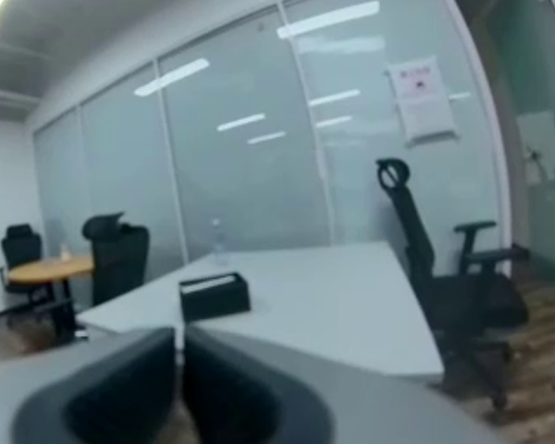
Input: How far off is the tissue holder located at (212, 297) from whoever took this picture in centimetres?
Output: 70 cm
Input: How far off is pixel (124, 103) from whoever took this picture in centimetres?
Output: 190 cm
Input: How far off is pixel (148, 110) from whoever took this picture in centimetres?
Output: 187 cm
